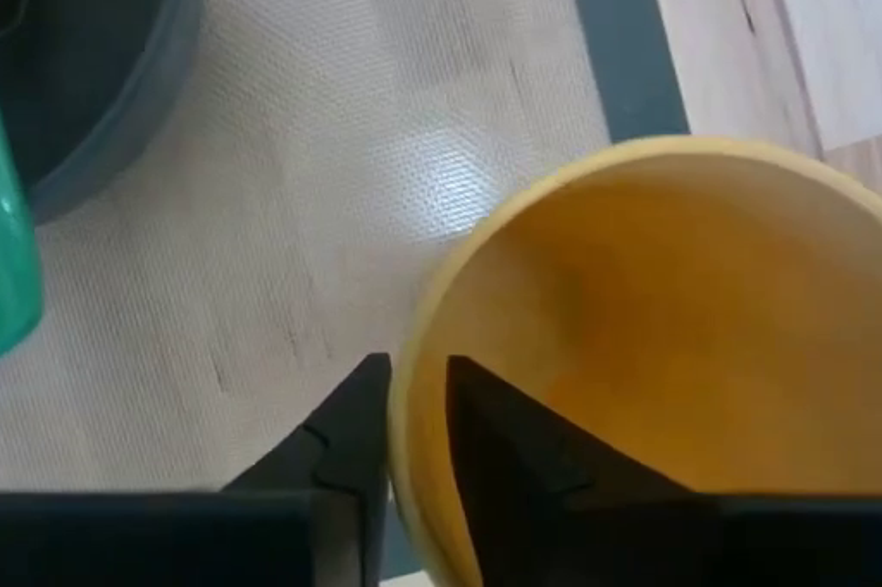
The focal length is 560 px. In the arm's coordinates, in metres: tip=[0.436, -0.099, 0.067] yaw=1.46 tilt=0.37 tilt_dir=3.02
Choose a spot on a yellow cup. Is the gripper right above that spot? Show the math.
Yellow cup: at (741, 374)
Going straight down, the gripper lands at: (400, 343)
Gap right in the picture: about 0.063 m
Gap up in the picture: about 0.001 m
Picture right, in the arm's axes = (cos(yaw), sin(yaw)) = (cos(1.46), sin(1.46)) = (0.111, 0.994)
Picture up, in the arm's axes = (-sin(yaw), cos(yaw)) = (-0.994, 0.111)
Move = gap right * picture right + gap up * picture up = 0.063 * (0.111, 0.994) + 0.001 * (-0.994, 0.111) = (0.006, 0.063) m
New position = tip + move = (0.436, -0.099) + (0.006, 0.063) = (0.442, -0.036) m
Distance to move = sqrt(0.006^2 + 0.063^2) = 0.063 m
Lined up (within 0.02 m)? 0.063 >= 0.02, so no
